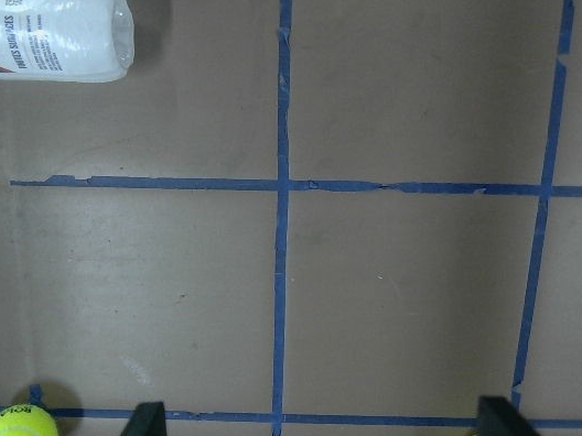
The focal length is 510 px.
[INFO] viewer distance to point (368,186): 0.464 meters.
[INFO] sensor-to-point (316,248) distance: 0.477 meters.
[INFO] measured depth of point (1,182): 0.464 meters.
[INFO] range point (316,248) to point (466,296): 0.151 meters.
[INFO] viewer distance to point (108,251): 0.478 meters.
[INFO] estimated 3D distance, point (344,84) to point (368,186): 0.093 meters.
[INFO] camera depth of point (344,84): 0.445 meters.
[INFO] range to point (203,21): 0.435 meters.
